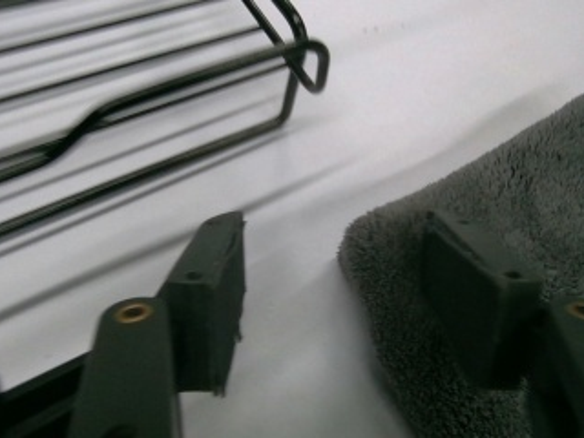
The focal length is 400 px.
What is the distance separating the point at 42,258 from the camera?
0.122 m

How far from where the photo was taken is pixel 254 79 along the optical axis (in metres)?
0.166

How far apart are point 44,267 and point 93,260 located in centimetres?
1.4

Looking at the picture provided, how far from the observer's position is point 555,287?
0.100 meters

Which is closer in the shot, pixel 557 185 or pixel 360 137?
pixel 557 185

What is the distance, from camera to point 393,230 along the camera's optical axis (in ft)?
0.314

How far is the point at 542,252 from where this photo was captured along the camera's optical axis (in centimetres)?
10.4

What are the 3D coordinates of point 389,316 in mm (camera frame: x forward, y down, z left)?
(96, 24, -24)

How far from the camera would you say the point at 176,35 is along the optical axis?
17.1 cm

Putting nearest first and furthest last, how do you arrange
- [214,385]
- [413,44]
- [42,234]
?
[214,385]
[42,234]
[413,44]

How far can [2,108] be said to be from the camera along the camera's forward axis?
143mm

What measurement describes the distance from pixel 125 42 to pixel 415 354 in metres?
0.162

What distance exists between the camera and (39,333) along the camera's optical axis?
0.113m

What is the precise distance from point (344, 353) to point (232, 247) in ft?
0.191

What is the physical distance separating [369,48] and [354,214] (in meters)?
0.089

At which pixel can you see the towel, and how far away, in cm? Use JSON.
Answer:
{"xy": [564, 201], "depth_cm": 11.3}

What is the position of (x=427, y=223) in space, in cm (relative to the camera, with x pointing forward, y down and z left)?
(9.4, 0.1, -3.2)

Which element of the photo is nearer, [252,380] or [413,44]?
[252,380]
